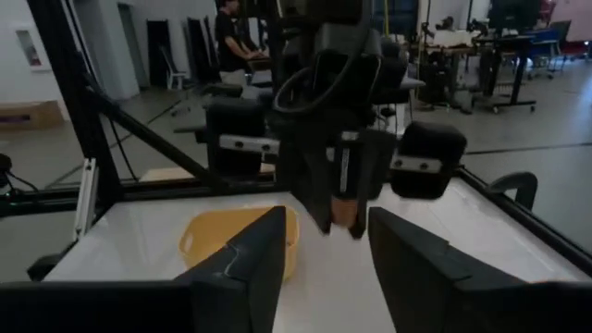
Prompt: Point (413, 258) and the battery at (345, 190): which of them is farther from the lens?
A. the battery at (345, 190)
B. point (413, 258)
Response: A. the battery at (345, 190)

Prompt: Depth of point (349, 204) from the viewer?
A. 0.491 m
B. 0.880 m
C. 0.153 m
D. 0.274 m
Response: C. 0.153 m

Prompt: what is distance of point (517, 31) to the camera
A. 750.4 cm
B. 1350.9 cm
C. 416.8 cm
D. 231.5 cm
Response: C. 416.8 cm

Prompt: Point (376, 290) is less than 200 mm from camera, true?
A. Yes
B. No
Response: B. No

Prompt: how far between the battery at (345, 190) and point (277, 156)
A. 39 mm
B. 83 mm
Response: B. 83 mm

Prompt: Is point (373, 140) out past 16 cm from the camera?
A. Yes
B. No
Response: A. Yes

